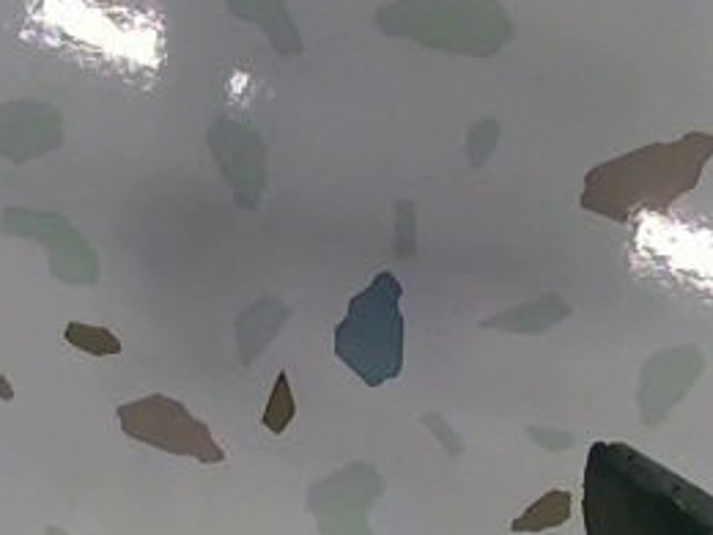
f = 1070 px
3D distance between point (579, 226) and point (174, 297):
0.071m
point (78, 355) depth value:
0.195m
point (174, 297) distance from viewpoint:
0.189m
